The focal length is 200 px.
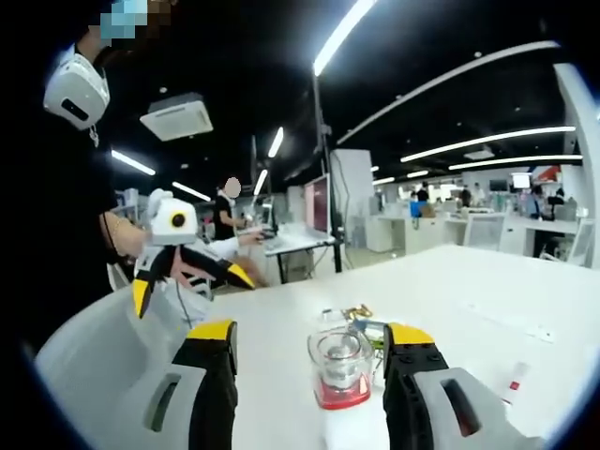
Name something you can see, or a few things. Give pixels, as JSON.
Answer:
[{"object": "clear cap", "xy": [339, 356]}]

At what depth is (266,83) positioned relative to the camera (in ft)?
6.967

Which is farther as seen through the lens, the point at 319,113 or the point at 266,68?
the point at 266,68

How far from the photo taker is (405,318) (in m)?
0.378

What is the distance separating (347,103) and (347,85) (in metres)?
0.541

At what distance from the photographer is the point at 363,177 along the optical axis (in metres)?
4.801

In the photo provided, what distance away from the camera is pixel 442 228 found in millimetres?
2242

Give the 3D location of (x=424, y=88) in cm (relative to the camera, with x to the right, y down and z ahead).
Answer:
(167.9, -215.9, 199.5)

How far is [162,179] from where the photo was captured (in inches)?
178.79

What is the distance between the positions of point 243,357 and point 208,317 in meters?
0.214

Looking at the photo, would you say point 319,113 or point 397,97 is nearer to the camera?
point 319,113

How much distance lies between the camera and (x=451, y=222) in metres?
2.116

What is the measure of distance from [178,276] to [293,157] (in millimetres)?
718

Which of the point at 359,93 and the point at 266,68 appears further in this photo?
the point at 359,93

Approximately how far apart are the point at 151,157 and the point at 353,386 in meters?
5.187

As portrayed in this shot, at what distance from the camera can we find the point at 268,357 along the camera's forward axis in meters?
0.303

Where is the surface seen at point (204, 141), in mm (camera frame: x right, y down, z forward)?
(-2220, -1929, 3378)

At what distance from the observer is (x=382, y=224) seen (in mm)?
3818
